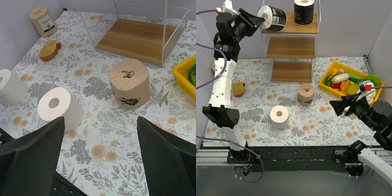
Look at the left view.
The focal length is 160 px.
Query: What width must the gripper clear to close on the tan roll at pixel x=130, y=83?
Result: 3.9 in
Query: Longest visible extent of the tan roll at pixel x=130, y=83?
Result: 5.5 in
